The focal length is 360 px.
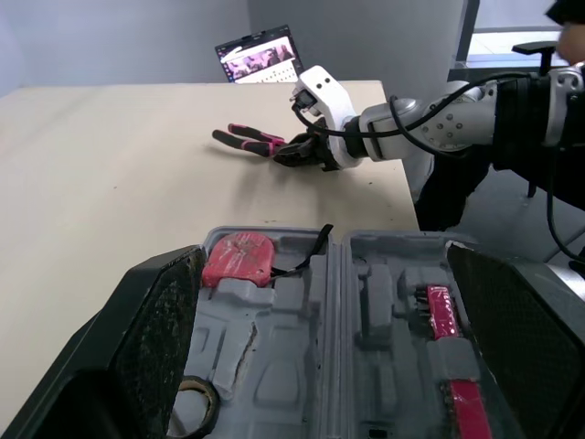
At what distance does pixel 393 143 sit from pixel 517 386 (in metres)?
0.317

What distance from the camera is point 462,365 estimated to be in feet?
0.752

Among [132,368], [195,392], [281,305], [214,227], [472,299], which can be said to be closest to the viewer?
[132,368]

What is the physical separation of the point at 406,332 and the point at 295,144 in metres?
0.265

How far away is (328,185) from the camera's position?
16.81 inches

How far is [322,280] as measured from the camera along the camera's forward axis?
295 millimetres

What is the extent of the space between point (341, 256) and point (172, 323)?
0.789 ft

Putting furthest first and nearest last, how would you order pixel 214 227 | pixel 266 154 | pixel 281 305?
pixel 266 154, pixel 214 227, pixel 281 305

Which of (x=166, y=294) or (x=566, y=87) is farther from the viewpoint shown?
(x=566, y=87)

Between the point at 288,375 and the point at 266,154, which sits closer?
the point at 288,375

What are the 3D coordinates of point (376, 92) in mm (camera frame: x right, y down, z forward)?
(136, -220, 619)

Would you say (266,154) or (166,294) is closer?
(166,294)

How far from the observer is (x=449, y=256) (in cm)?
10.4

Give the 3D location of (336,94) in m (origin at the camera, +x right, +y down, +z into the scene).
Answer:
(0.043, -0.136, 0.388)

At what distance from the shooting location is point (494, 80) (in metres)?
0.304

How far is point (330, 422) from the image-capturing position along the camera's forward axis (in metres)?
0.211

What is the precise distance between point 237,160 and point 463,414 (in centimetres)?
37.9

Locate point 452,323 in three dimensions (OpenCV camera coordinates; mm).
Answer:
(109, 72, 254)

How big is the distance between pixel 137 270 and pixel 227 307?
0.224 meters

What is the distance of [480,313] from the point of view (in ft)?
0.281

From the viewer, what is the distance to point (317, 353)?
0.250 metres

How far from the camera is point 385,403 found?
226mm
